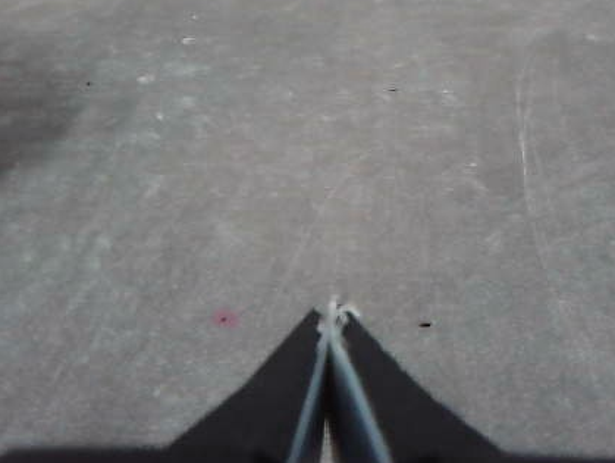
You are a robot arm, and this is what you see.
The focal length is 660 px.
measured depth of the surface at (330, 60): 21 in.
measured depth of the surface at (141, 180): 15 in.
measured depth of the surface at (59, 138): 17 in.
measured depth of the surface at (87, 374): 11 in.
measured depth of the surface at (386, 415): 3 in.
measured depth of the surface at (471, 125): 17 in.
